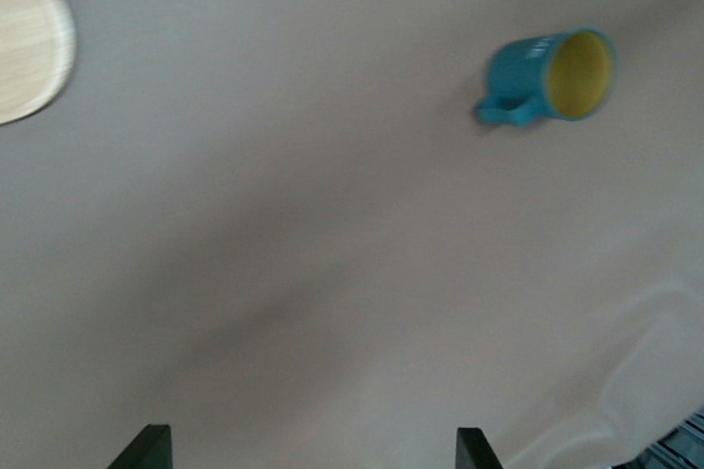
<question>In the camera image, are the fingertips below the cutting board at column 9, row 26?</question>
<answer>yes</answer>
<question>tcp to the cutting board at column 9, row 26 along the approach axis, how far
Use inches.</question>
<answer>8.4 inches</answer>
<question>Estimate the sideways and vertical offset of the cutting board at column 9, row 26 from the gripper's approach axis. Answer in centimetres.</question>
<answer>24.2 centimetres to the left / 21.4 centimetres up</answer>
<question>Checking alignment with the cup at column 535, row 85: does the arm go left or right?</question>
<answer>right</answer>
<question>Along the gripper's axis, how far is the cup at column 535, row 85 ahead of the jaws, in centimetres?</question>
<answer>29.6 centimetres</answer>
